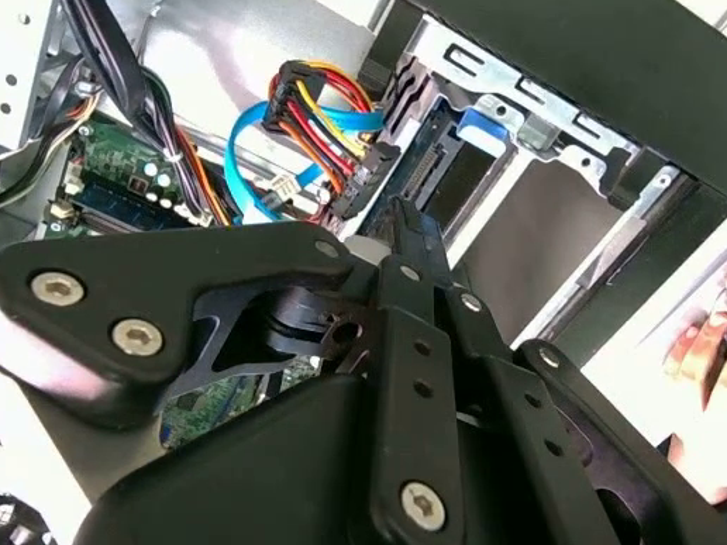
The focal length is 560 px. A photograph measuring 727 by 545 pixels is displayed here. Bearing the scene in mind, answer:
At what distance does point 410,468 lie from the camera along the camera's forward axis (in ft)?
0.223

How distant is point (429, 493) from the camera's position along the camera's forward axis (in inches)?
2.60

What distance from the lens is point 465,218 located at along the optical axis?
0.211m

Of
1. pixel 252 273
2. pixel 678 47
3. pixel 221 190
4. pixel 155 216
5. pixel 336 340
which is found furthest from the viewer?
pixel 155 216

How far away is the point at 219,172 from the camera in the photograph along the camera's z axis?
34.6 cm

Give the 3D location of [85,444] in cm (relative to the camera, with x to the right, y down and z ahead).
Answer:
(-3.3, 2.0, 6.6)

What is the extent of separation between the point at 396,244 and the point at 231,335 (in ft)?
0.180

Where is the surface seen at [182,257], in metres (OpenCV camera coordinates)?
(-0.029, -0.002, 0.089)

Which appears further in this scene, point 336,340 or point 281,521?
point 336,340

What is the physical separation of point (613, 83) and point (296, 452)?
0.147 metres

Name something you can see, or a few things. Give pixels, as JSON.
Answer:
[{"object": "black power plug", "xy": [355, 192]}]

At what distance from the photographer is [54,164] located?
1.138ft

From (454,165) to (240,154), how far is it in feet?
0.634

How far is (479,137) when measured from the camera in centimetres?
18.3

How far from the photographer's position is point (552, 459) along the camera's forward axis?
8.1cm

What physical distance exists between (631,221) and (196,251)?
158mm

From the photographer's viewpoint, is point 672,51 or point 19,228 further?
point 19,228

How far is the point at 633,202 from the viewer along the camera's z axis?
18.7cm
